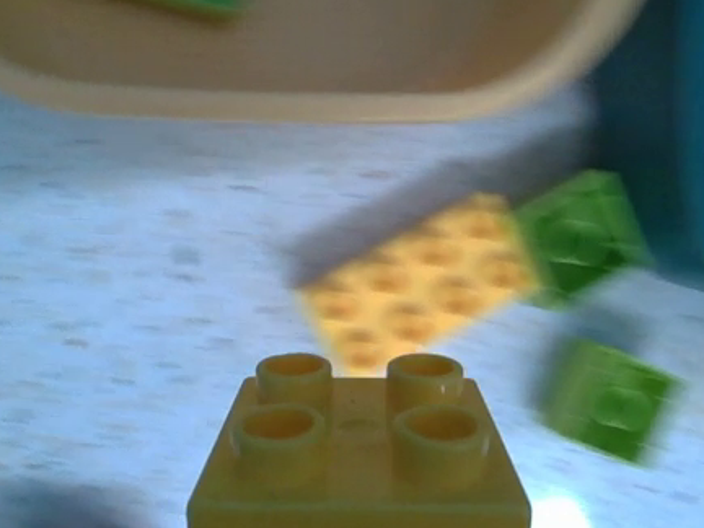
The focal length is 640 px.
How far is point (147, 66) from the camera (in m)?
0.175
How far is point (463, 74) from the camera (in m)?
0.185
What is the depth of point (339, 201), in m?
0.194
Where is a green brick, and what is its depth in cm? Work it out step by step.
Pixel: (580, 232)
Endpoints: (534, 259), (631, 209)
Apparent size = sqrt((631 - 534)^2 + (259 - 209)^2) = 109 px
Physical size ≈ 3.1 cm
Depth = focal length * physical size / apparent size = 640 * 3.1 / 109 = 18.2 cm
